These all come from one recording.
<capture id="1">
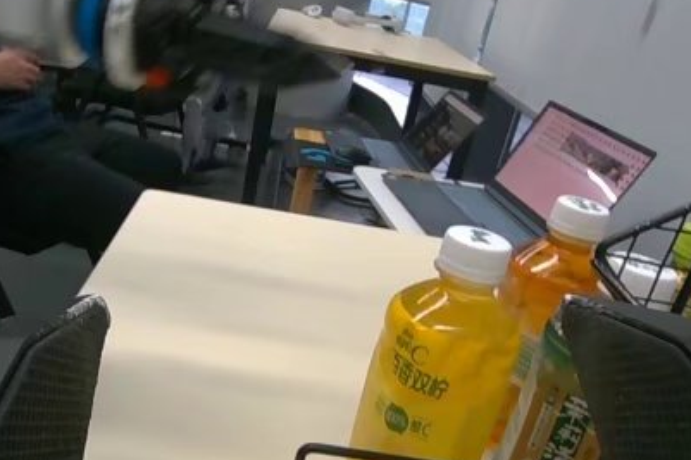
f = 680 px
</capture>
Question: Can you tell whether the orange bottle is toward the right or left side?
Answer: Right.

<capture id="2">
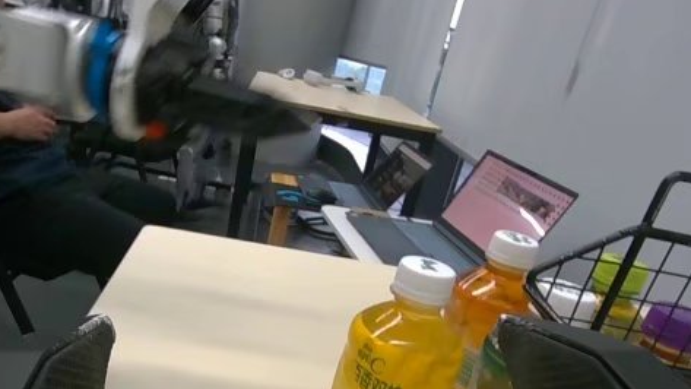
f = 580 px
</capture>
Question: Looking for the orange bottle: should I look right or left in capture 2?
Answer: Right.

